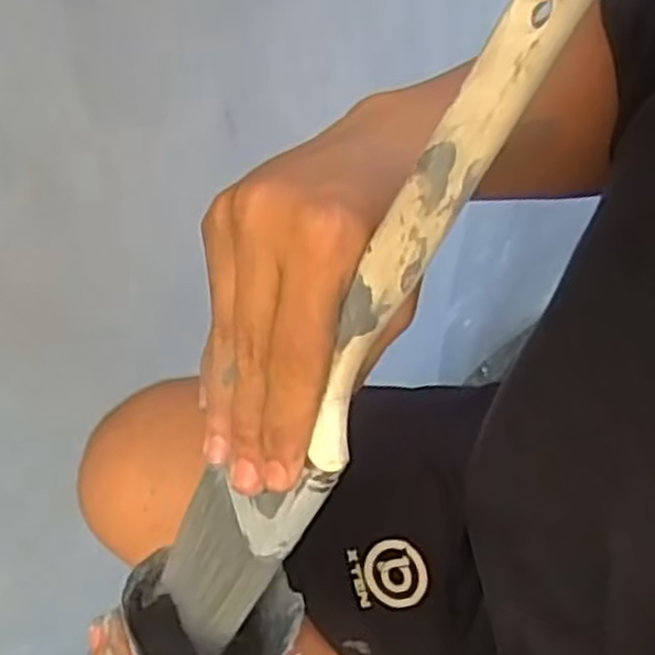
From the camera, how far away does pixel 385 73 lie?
994 mm

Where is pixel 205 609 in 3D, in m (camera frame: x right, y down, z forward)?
(-0.047, 0.110, 0.335)

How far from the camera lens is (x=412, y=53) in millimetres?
1018

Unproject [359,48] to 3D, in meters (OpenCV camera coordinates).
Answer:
(0.036, -0.312, 0.936)

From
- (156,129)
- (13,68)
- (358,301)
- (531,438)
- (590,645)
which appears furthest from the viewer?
(156,129)

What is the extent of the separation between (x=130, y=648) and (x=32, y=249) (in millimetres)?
535

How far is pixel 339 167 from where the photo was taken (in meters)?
0.299

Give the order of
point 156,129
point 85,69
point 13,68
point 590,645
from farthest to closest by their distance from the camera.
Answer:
1. point 156,129
2. point 85,69
3. point 13,68
4. point 590,645

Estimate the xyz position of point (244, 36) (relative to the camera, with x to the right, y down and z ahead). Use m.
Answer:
(-0.079, -0.277, 0.799)

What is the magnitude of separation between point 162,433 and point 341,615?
0.537ft

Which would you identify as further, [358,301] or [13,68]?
[13,68]

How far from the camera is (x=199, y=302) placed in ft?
3.301

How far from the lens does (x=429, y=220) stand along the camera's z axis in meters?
0.261

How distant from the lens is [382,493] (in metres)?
0.535

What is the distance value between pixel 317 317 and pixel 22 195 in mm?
528

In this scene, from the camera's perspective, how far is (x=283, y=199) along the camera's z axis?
28.1cm

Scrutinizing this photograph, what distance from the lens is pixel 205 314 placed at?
1015 millimetres

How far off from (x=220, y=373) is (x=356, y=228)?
0.077 meters

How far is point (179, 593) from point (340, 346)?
0.442 ft

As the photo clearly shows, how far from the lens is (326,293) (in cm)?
27.7

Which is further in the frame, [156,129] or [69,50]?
[156,129]

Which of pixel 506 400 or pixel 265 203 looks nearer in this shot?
pixel 265 203

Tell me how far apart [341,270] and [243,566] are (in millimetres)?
120
